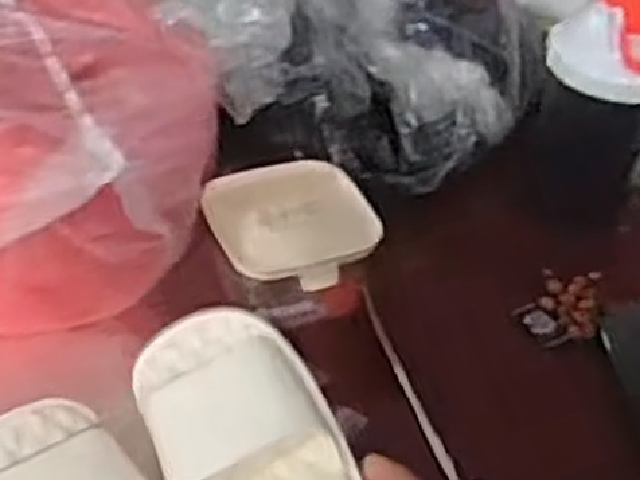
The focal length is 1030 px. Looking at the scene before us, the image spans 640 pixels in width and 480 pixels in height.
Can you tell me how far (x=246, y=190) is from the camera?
74.5 centimetres

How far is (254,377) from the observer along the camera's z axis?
0.62m

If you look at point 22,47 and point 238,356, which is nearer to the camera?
point 238,356

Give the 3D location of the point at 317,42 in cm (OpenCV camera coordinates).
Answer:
(-0.2, -16.4, 87.0)

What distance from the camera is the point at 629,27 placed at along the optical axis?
0.74 meters

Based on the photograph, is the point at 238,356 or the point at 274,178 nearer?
the point at 238,356

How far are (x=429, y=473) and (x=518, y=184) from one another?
33.5cm

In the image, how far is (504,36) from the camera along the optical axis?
2.880 feet

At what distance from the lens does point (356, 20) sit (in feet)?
2.82

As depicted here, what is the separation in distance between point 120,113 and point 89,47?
0.09 meters

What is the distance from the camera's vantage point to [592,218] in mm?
881

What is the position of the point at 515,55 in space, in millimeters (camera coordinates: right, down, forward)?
(163, -153, 876)

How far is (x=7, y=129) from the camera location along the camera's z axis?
660mm

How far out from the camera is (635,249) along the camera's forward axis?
0.87m

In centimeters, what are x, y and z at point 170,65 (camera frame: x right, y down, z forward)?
(-10.7, -12.5, 74.8)

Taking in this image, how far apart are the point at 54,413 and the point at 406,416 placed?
0.725ft

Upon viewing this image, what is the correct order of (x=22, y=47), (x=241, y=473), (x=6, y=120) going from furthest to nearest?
1. (x=22, y=47)
2. (x=6, y=120)
3. (x=241, y=473)

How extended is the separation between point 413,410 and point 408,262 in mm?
164

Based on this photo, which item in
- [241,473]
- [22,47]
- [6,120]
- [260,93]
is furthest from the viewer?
[260,93]

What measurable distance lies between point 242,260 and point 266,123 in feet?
0.58

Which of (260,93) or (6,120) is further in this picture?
(260,93)

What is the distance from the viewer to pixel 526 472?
74.3 cm

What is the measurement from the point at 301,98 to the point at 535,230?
228 millimetres
